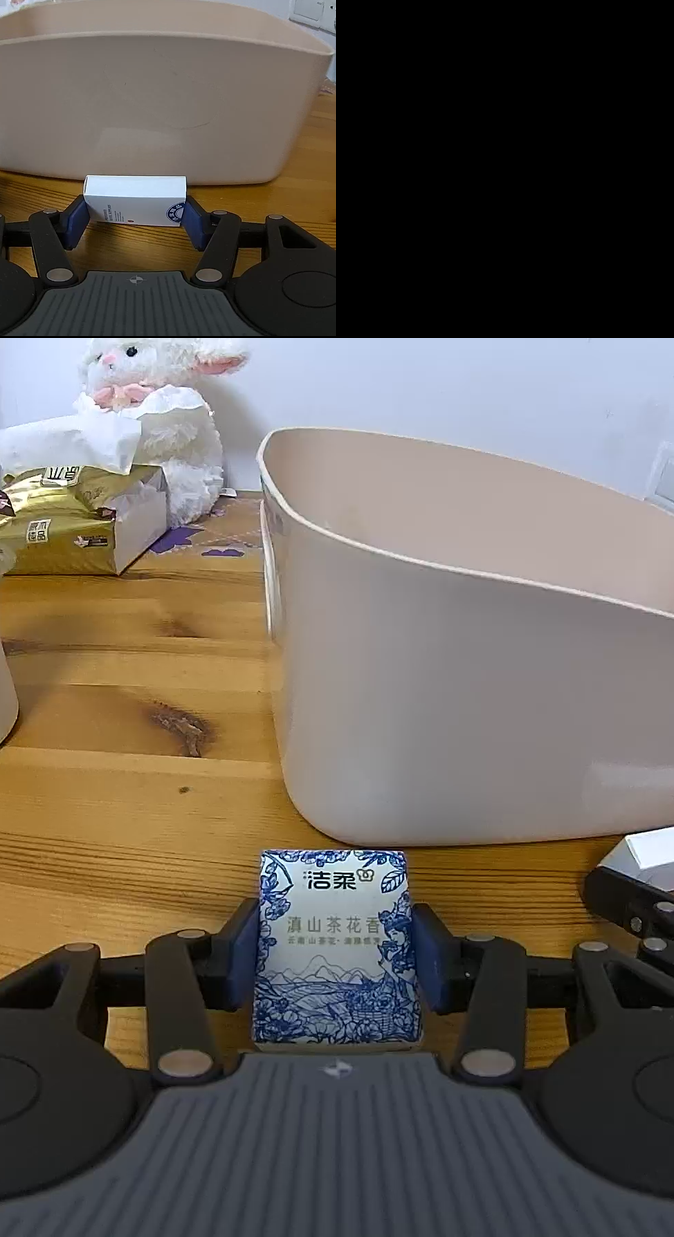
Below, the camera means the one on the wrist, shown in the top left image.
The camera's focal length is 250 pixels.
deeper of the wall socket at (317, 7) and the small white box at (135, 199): The wall socket.
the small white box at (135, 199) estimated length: 5.1 centimeters.
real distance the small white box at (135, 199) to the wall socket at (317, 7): 58.0 centimeters.
